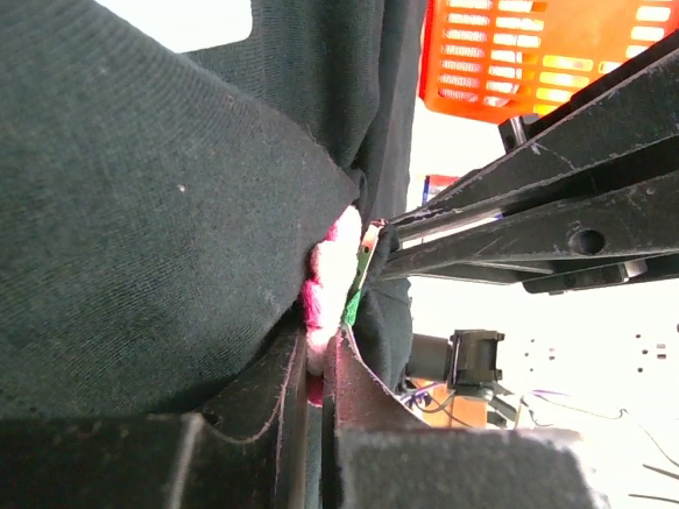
> Where along the depth axis is the surface at (497, 0), counting from the camera? Use cm. Reply in plain English.
Measured from the camera, the surface at (497, 0) is 42.8 centimetres away.
> Looking at this photo, what's the depth of the surface at (136, 360)? Use cm. Reply in plain English.
The camera is separated from the surface at (136, 360) by 7.5 centimetres.
> Tell me whether the surface at (671, 363) is closer to the camera than the surface at (284, 419).
Nope
> Taking the surface at (550, 280) as the reference, how far behind it is the surface at (428, 92) in depth? Use cm. Reply in plain English.
The extra depth of the surface at (428, 92) over the surface at (550, 280) is 30.8 centimetres.
> Let me know the depth of the surface at (62, 287). Use cm. Reply in plain English.
The distance between the lens and the surface at (62, 287) is 6.1 centimetres.
> In the actual world, the surface at (136, 360) is how far from the surface at (497, 0)? Use cm. Reply in plain English.
The surface at (497, 0) lies at a distance from the surface at (136, 360) of about 47.6 centimetres.
